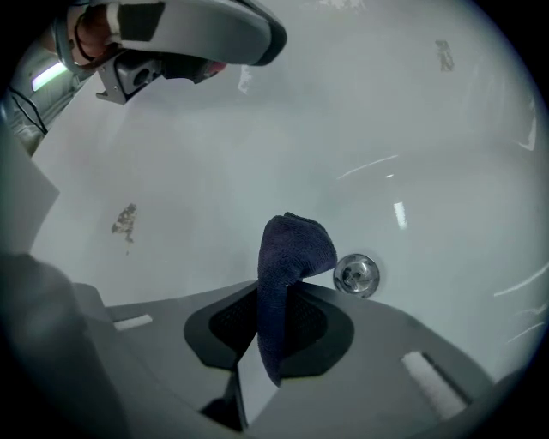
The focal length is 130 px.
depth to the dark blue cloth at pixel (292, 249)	9.5 centimeters
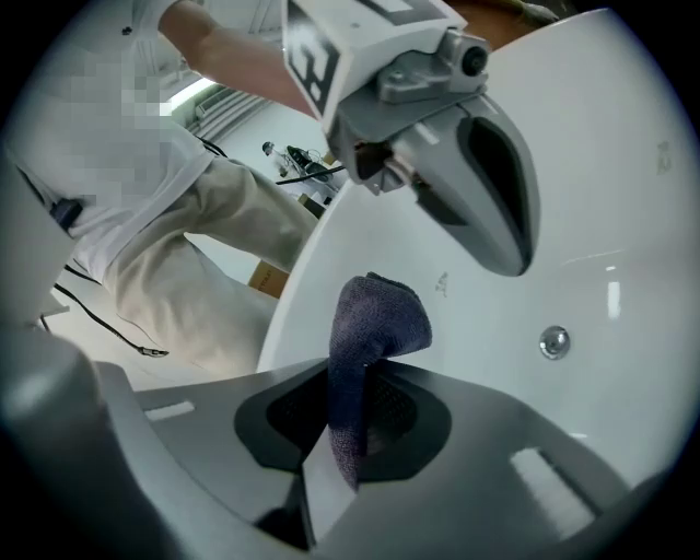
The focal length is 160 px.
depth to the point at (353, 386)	8.4 centimeters
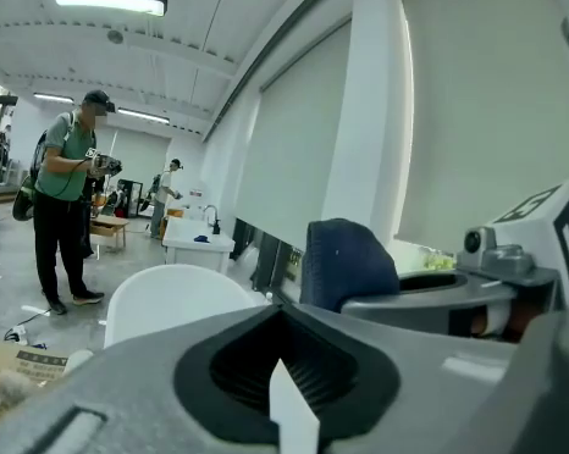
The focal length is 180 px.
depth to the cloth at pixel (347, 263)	11.4 centimeters
